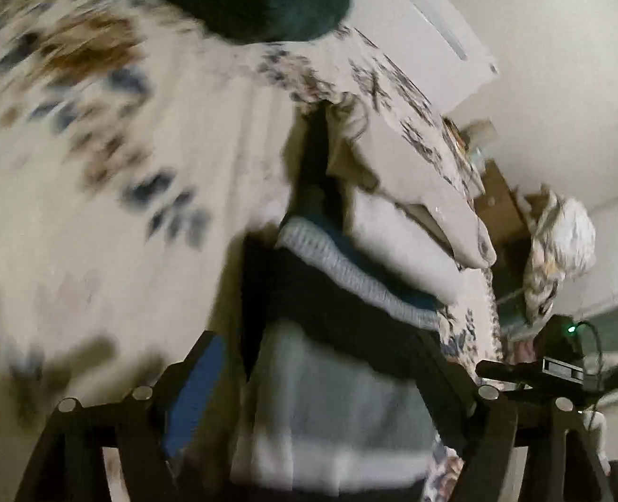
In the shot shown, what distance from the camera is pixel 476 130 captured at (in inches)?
56.70

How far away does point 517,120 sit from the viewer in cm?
132.6

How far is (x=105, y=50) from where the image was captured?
207 mm

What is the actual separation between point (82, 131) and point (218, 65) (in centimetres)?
21.9

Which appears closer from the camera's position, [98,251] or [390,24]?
[98,251]

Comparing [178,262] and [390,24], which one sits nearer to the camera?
[178,262]

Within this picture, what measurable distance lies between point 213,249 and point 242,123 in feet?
0.574

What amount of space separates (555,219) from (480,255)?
1.493 metres

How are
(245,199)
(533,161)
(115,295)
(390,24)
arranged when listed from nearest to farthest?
(115,295) < (245,199) < (390,24) < (533,161)

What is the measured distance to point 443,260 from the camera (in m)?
0.377

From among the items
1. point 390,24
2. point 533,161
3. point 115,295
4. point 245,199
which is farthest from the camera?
point 533,161

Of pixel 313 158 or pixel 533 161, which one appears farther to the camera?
pixel 533 161

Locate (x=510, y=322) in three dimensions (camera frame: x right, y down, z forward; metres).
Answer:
(1.498, 0.527, 1.718)

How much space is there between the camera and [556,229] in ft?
4.125

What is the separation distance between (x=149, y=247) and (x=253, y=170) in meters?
0.148

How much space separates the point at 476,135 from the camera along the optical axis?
56.94 inches

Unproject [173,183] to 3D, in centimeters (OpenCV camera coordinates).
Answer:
(-12.2, -6.1, 23.6)

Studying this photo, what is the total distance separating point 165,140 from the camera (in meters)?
0.244

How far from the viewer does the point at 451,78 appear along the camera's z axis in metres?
1.192

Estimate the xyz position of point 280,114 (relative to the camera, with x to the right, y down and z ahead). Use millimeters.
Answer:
(-41, -193, 376)

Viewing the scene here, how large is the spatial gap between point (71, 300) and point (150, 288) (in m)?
0.064

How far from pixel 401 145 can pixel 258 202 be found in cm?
21.6

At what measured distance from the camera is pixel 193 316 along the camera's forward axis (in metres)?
0.206
